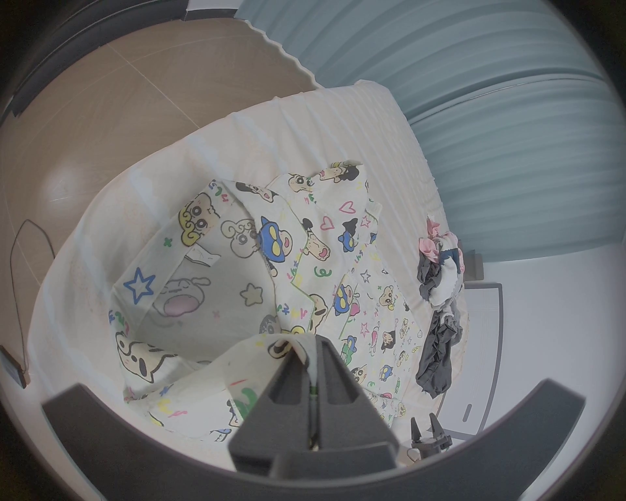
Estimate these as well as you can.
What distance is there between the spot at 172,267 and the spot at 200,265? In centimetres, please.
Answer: Roughly 2.5 centimeters
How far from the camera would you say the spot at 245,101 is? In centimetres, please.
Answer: Roughly 63.2 centimeters
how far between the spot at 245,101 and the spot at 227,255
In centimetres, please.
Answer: Roughly 91.5 centimeters
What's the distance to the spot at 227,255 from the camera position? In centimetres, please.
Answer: Roughly 14.9 centimeters
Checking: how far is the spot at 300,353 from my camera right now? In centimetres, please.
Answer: Roughly 7.1 centimeters
